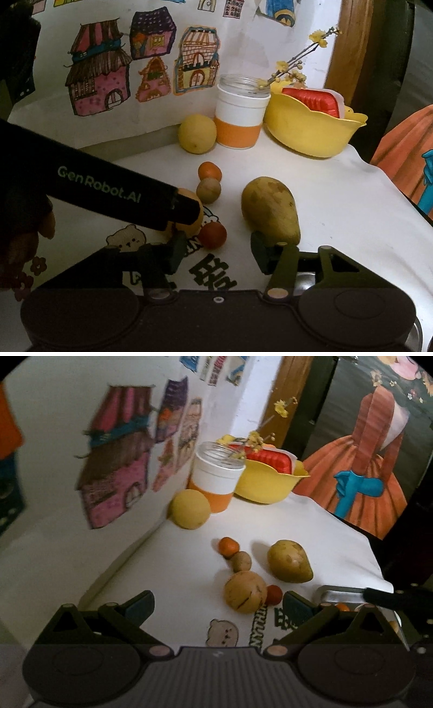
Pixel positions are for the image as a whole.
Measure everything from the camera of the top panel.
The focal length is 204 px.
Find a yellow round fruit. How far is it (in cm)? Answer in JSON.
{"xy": [198, 133], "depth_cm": 27.2}
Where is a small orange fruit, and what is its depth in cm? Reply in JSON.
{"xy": [210, 171], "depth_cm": 23.4}
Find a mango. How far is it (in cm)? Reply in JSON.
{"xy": [270, 210], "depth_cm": 17.1}
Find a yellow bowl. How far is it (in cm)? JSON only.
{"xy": [311, 130], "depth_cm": 28.1}
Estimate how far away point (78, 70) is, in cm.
15.4
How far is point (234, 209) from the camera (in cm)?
22.4
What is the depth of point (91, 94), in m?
0.18
